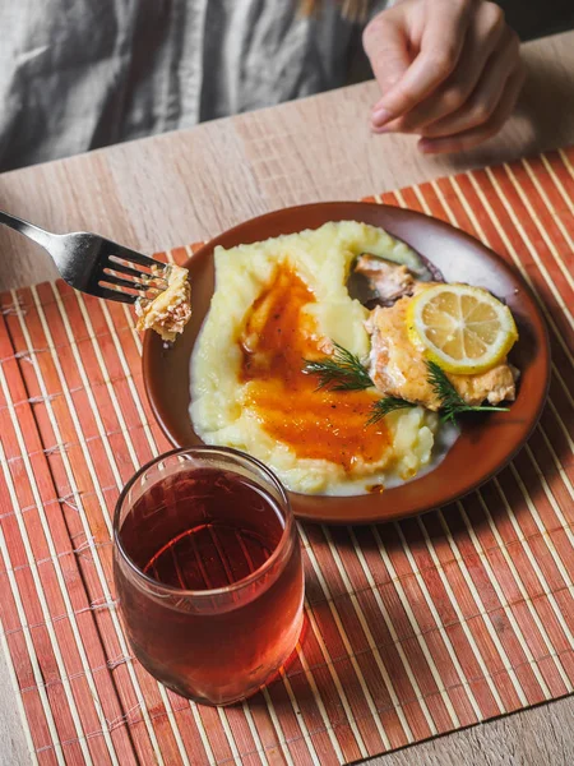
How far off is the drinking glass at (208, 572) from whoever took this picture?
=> 0.658 m
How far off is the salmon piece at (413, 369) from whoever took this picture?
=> 0.740 m
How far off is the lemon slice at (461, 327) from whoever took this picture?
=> 0.748 m
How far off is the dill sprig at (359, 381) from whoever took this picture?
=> 0.752 m
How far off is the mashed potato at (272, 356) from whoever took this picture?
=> 0.764 m
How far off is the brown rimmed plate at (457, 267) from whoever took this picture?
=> 0.797 m
